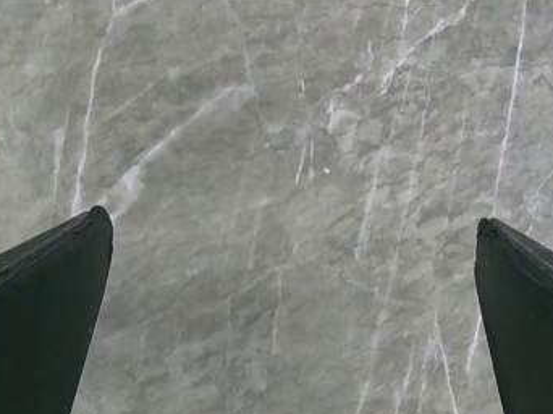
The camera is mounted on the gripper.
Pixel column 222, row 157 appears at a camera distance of 37.4 cm.
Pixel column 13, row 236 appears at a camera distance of 32.9 cm.
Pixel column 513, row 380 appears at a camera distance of 12.2 cm.
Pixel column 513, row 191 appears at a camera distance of 46.2 cm.
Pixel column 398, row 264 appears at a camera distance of 42.0 cm.
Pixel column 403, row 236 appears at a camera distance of 42.2 cm.
